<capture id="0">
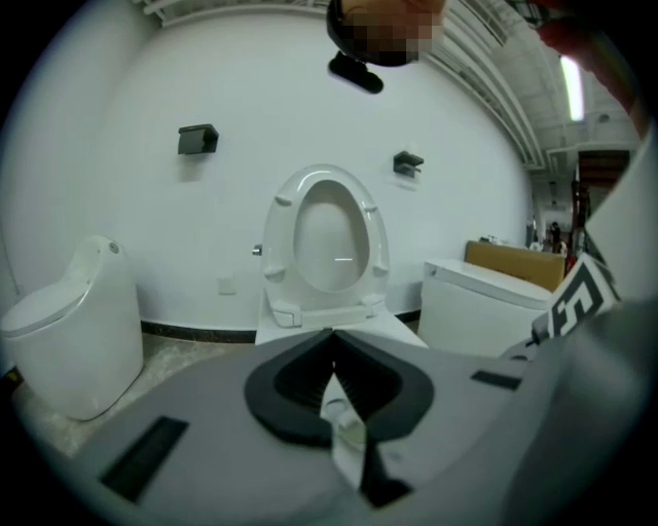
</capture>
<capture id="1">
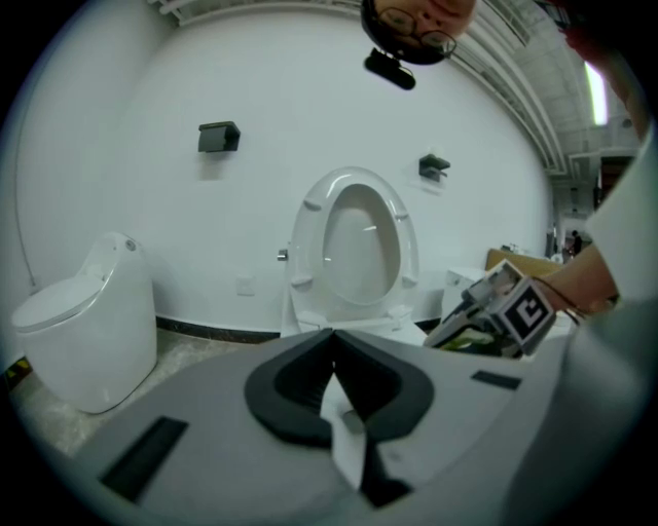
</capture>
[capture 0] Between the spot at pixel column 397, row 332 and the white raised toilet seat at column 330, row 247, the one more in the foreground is the spot at pixel column 397, row 332.
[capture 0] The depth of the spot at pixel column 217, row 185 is 580 mm.
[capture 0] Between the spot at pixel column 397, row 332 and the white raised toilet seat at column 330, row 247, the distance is 299 mm.
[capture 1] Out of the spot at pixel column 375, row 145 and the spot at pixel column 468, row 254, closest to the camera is the spot at pixel column 375, row 145.
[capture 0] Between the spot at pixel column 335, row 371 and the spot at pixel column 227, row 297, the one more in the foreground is the spot at pixel column 335, row 371.
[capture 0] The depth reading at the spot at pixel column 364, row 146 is 735 mm.
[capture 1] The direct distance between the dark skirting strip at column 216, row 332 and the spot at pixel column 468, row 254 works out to 1788 mm.
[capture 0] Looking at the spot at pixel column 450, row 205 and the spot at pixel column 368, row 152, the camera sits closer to the spot at pixel column 368, row 152.
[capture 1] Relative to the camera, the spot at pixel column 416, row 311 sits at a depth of 961 mm.
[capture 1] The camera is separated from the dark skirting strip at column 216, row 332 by 715 mm.
